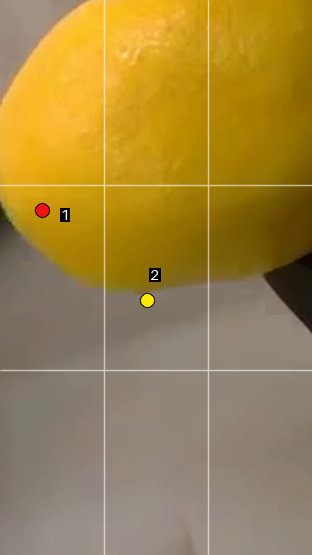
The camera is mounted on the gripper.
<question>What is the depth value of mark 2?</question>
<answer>19.1 centimeters</answer>
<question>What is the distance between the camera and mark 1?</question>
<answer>7.7 centimeters</answer>
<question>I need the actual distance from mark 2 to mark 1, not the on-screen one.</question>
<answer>11.6 centimeters</answer>
